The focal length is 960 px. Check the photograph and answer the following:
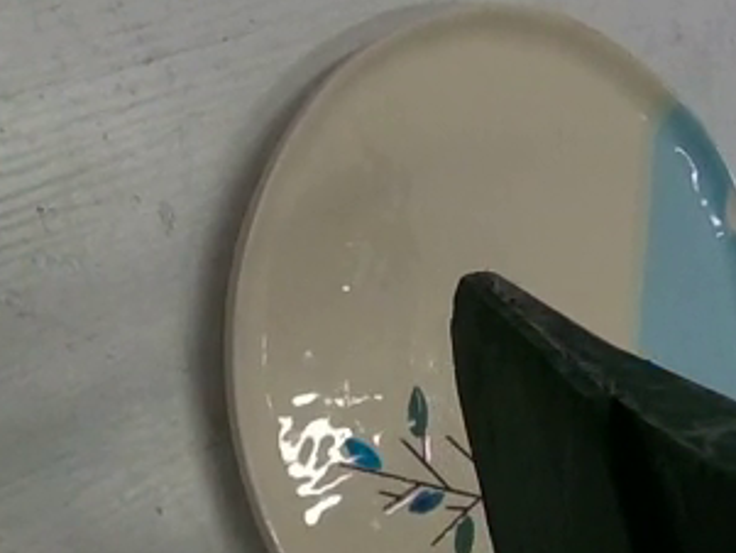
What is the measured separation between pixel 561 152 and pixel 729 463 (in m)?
0.25

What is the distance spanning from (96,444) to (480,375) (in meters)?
0.12

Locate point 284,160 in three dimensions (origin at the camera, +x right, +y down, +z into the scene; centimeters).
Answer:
(-2.3, -3.2, 26.3)

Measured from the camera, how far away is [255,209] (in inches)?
10.12

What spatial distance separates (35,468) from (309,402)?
0.08 metres

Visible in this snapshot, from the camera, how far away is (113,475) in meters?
0.23

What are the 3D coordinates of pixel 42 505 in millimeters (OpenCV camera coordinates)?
(-77, 54, 223)

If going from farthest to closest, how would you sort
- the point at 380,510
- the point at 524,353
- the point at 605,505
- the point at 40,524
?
the point at 380,510, the point at 40,524, the point at 524,353, the point at 605,505

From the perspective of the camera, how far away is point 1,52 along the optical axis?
22.1cm

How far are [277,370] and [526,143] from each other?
4.52 inches

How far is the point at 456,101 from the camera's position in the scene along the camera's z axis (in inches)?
11.84

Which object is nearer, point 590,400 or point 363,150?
point 590,400

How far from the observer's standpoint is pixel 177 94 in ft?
0.81

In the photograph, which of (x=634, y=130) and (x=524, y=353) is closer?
(x=524, y=353)

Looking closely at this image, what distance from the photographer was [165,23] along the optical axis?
24.7 cm

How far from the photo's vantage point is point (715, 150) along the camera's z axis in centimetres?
35.1

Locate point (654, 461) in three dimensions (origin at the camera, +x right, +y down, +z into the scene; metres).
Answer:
(0.023, 0.015, 0.086)

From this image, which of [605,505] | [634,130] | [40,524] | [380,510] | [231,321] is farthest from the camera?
[634,130]

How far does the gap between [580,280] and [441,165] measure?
0.06 meters

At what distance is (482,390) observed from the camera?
138 millimetres

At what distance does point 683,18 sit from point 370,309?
0.581 feet

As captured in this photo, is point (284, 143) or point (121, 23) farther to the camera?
point (284, 143)

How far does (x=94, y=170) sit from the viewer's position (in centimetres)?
23.4
